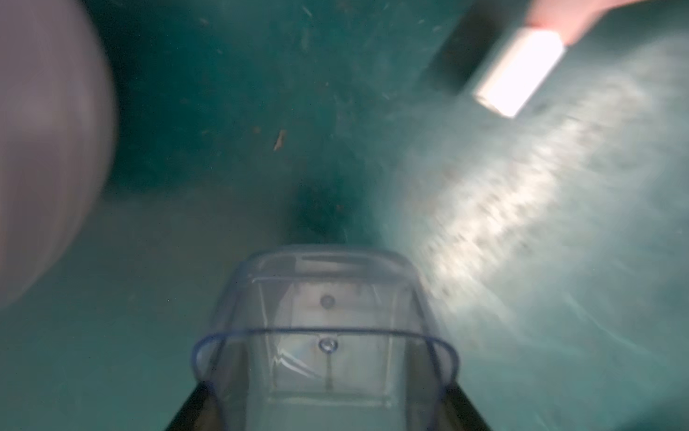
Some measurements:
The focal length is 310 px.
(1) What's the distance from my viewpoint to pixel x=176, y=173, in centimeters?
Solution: 11.2 cm
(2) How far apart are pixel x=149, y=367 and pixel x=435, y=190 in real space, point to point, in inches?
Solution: 5.6 in
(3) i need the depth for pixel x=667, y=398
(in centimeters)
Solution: 13.7 cm
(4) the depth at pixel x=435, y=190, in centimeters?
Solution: 11.1 cm
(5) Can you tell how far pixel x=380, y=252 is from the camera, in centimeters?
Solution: 11.9 cm
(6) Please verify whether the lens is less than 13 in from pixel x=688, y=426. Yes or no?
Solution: yes
